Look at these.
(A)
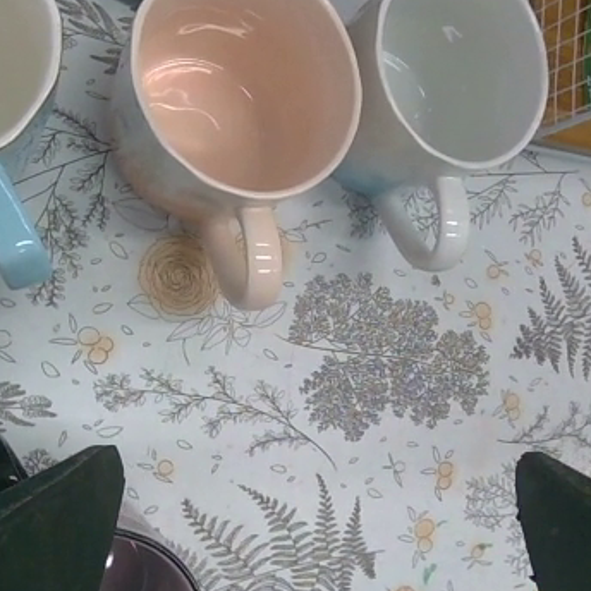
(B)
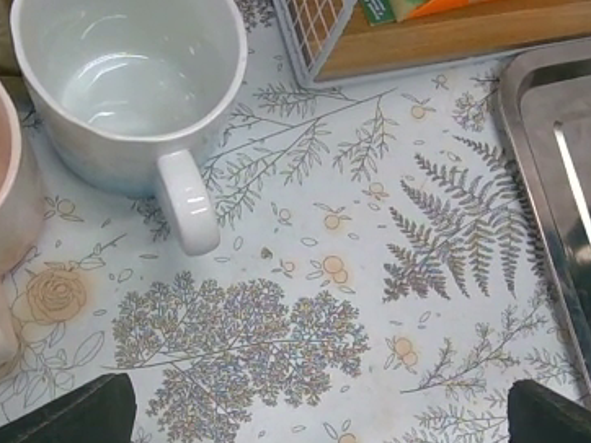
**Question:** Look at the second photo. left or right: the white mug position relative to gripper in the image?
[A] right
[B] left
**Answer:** [B] left

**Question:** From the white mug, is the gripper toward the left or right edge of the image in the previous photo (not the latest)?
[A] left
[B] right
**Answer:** [A] left

